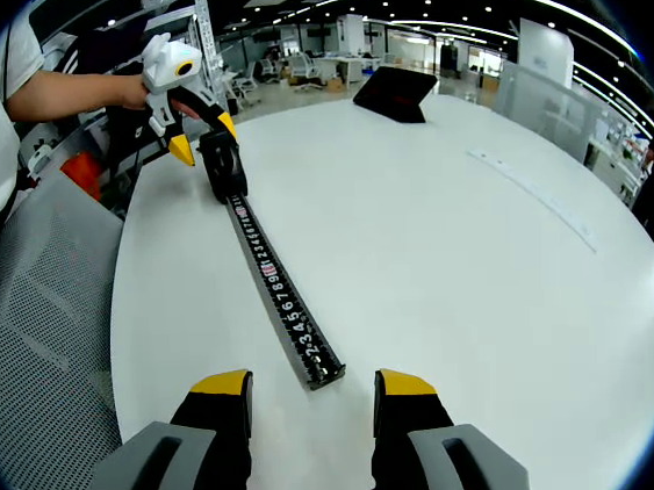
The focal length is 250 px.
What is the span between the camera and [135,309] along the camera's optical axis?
0.599ft

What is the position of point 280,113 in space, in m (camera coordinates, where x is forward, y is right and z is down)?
(0.560, -0.115, -0.340)

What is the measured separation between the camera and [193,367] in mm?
149

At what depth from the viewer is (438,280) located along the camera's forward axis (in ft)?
0.64

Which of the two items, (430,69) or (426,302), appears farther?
(430,69)

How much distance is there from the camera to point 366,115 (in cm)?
50.4

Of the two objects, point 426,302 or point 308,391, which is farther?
point 426,302

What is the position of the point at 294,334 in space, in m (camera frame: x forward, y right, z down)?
(0.154, -0.021, 0.060)

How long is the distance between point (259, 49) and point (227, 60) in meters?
0.76

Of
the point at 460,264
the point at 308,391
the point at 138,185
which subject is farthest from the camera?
the point at 138,185

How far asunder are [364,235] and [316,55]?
541.8cm

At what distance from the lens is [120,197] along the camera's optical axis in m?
1.00

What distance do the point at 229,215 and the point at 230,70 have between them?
17.891 feet

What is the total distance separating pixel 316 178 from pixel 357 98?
42.6cm

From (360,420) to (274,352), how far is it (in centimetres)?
7.7

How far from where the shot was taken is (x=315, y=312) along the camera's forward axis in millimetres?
182

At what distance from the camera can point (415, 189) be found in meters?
0.29

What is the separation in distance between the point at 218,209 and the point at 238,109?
382.2 cm

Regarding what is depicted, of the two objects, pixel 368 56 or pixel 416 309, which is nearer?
pixel 416 309

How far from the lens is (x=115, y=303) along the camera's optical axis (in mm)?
187

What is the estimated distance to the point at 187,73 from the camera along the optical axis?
0.24 metres

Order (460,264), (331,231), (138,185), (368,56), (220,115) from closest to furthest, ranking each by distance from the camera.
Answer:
(460,264) → (331,231) → (220,115) → (138,185) → (368,56)

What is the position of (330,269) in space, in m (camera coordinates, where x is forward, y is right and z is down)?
(0.210, 0.003, 0.021)
